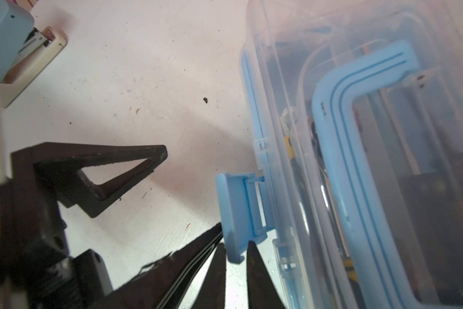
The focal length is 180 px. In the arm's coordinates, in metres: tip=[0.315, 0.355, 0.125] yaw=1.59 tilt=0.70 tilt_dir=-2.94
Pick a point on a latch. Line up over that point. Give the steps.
Latch: pixel (237, 201)
Going straight down, the gripper lands at: (232, 248)
Error right in the image ≈ 0.002 m
Error up in the image ≈ 0.023 m
Image right, in the arm's axes = (cos(yaw), sin(yaw)) = (cos(1.59), sin(1.59)) = (-0.019, 1.000)
Image up, in the arm's axes = (-sin(yaw), cos(yaw)) = (-1.000, -0.019)
Move = error right * image right + error up * image up = 0.002 * (-0.019, 1.000) + 0.023 * (-1.000, -0.019) = (-0.023, 0.002) m
New position = tip + move = (0.315, 0.355) + (-0.023, 0.002) = (0.292, 0.357) m
Length of the move = sqrt((-0.023)^2 + 0.002^2) = 0.023 m
Lined up already (within 0.02 m)? 0.023 >= 0.02, so no
